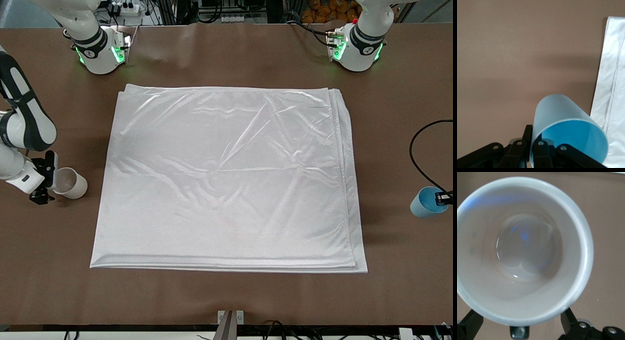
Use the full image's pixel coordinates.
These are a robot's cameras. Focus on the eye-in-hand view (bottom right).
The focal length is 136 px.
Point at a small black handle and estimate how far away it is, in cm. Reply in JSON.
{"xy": [519, 332], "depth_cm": 11.4}
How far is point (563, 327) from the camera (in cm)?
13.4
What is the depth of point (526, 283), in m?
0.167
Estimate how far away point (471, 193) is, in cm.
16.3
